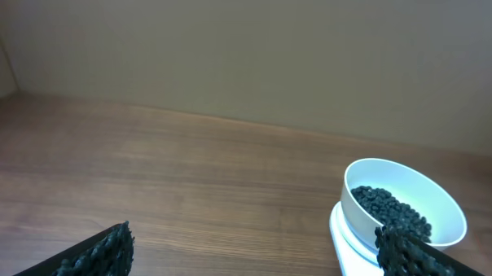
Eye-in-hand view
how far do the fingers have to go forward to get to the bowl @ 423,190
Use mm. Something like 277 mm.
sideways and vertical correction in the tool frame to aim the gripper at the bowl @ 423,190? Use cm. Go 26.1 cm to the right and 17.8 cm down.
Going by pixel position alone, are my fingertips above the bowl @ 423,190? No.
